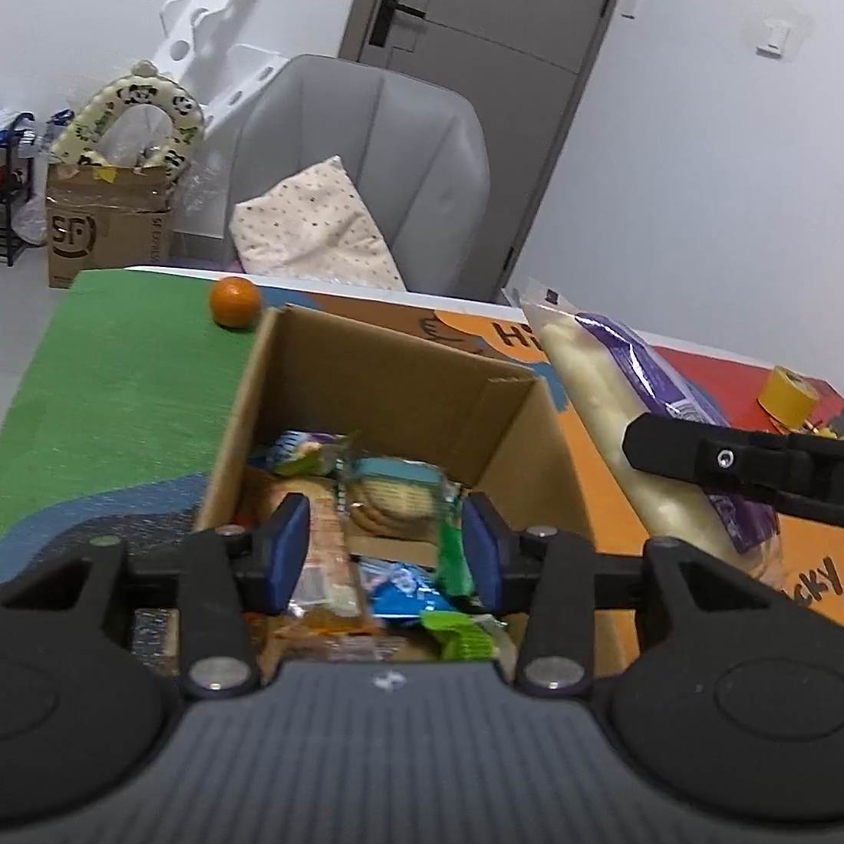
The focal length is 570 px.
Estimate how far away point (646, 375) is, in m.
0.176
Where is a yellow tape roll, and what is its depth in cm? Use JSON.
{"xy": [789, 391], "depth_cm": 60.3}
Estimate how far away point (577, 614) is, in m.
0.073
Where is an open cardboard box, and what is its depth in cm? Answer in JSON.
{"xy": [393, 387], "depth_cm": 32.5}
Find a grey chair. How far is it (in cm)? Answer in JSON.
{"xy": [363, 165], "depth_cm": 105.5}
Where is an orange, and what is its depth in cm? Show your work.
Pixel: (234, 301)
Endpoints: (235, 275), (235, 331)
Apparent span = 331 - 275 = 56 px
Real span ~ 4.5 cm
Depth = focal length * real span / apparent span = 570 * 4.5 / 56 = 45.8 cm
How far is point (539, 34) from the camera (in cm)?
171.8
